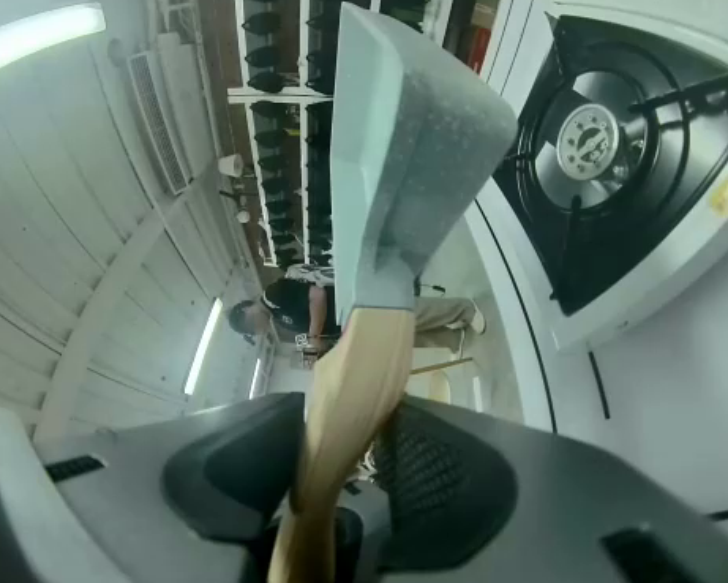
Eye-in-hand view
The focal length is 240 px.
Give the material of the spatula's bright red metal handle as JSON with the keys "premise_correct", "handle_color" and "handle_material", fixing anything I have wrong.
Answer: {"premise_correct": false, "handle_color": "light tan", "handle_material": "wood"}
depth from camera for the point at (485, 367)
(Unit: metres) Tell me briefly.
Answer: The camera sees the point at (485, 367) at a depth of 1.47 meters.
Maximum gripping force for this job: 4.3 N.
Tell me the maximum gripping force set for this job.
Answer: The maximum gripping force is 4.3 N.
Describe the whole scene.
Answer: A gripper holds a utensil with a pale blue-green head and a wooden handle, seen through a wide-angle lens that appears turned sideways. A black gas burner sits in a white surface on the right, and a person in a dark top is in the background. White panelled surfaces with bright tube lights fill the left side, and rows of dark objects line a rack at the top.
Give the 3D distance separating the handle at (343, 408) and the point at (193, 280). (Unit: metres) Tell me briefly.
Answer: As the crow flies, the handle at (343, 408) to the point at (193, 280) is 3.21 meters.
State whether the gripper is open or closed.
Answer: The gripper is closed around the wooden handle of a utensil.
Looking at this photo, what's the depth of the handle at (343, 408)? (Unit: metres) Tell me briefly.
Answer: From the viewpoint of this photo, the handle at (343, 408) is 0.08 meters away.
